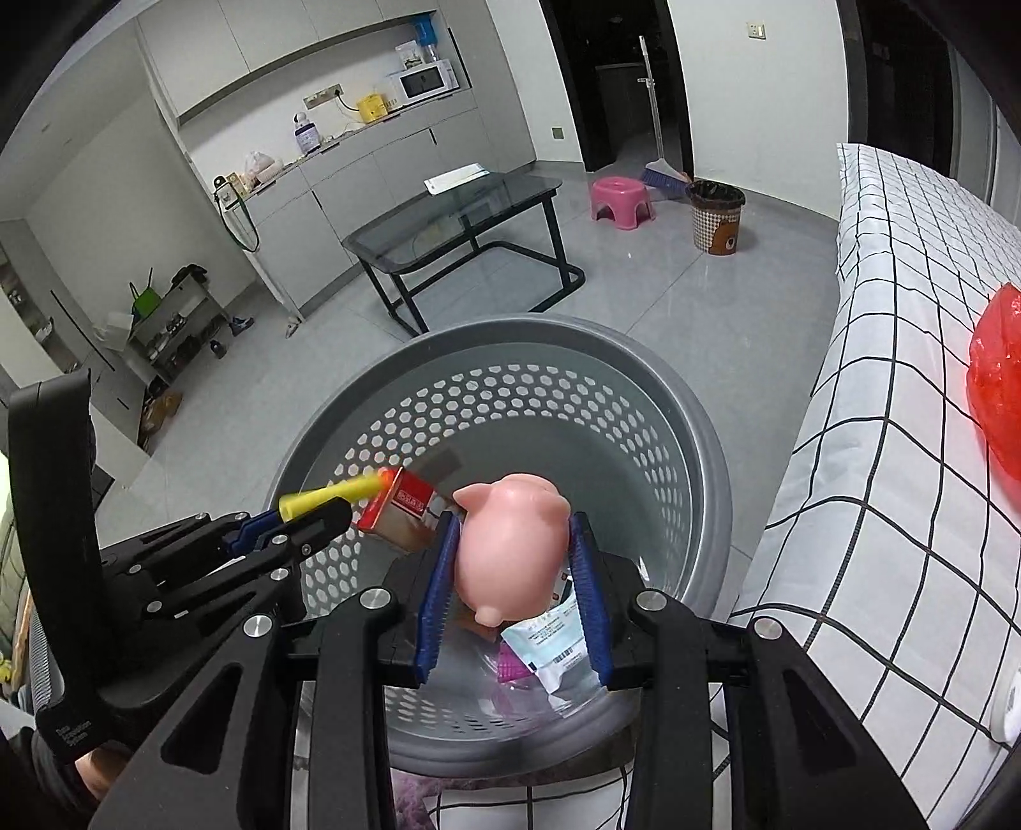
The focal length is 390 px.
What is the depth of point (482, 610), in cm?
10.3
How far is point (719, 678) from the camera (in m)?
0.062
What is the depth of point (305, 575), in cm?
22.1
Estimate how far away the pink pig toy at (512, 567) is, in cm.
11.4
